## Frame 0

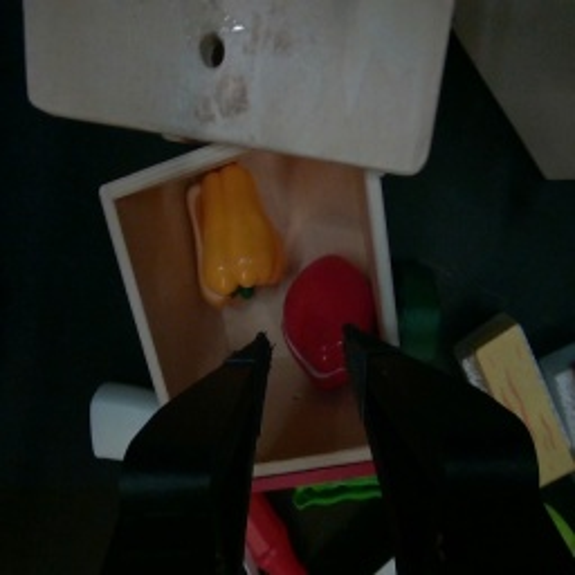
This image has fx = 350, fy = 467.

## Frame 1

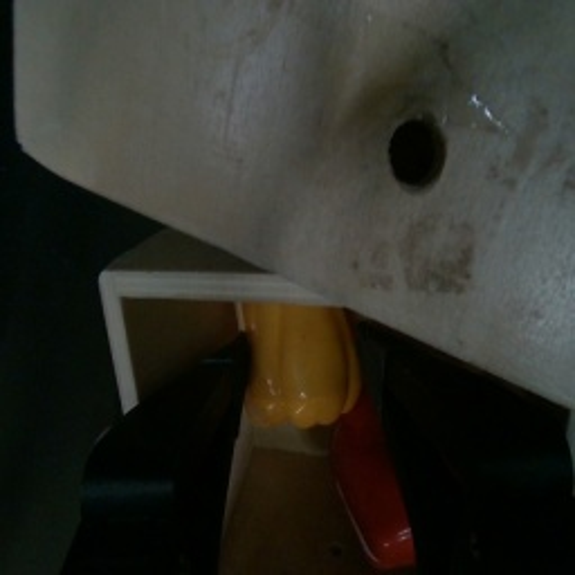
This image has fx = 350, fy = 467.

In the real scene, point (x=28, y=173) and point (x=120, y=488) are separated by 17.4 cm, point to point.
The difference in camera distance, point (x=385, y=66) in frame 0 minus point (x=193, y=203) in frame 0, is -9.2 cm.
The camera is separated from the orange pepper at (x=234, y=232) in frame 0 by 19.7 cm.
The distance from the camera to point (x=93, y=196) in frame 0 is 24.9 cm.
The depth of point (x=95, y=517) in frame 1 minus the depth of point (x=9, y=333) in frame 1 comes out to -14.1 cm.
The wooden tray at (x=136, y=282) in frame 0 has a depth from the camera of 15.9 cm.
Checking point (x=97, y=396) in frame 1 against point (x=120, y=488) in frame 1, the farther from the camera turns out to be point (x=97, y=396) in frame 1.
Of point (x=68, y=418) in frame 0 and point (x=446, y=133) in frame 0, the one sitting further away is point (x=68, y=418) in frame 0.
